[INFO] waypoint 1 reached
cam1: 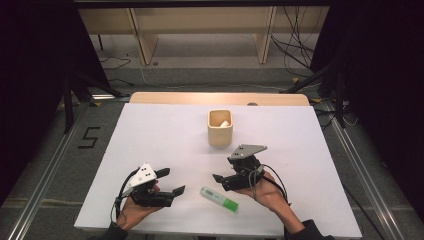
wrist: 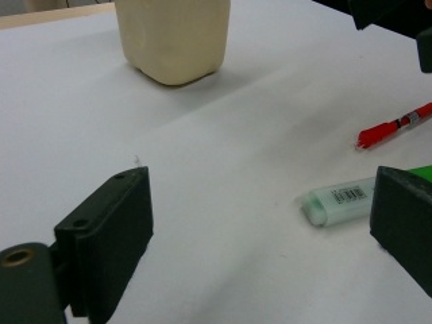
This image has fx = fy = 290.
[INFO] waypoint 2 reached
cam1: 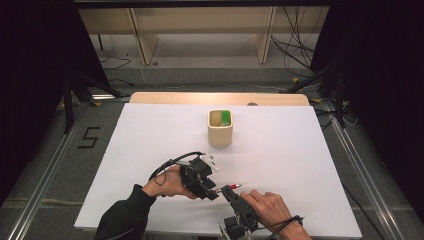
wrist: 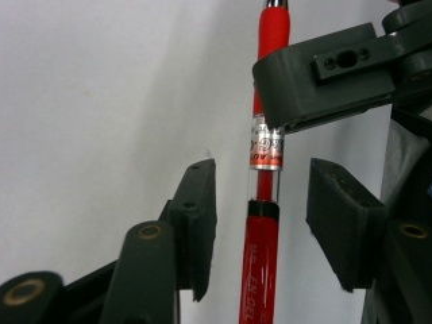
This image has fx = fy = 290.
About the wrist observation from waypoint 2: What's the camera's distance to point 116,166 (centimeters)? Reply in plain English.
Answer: It's roughly 16.1 centimeters from the lens.
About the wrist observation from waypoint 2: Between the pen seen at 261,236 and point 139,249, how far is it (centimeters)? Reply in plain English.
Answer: Around 4.6 centimeters, point to point.
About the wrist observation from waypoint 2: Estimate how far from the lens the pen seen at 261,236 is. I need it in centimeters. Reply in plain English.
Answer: Somewhere near 9.6 centimeters.
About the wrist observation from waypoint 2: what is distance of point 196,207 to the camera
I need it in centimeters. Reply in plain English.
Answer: 7.3 centimeters, roughly.
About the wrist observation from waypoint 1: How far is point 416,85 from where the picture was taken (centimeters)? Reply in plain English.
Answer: About 34.1 centimeters.
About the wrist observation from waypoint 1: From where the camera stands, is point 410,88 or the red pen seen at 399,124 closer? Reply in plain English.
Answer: The red pen seen at 399,124 is nearer.
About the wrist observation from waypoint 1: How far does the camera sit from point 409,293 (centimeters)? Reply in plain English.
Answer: The depth is 15.5 centimeters.
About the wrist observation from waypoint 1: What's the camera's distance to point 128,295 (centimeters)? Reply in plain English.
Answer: It's roughly 14.7 centimeters from the lens.
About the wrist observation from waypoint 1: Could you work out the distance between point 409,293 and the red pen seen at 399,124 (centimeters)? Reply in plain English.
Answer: It comes to 16.1 centimeters.
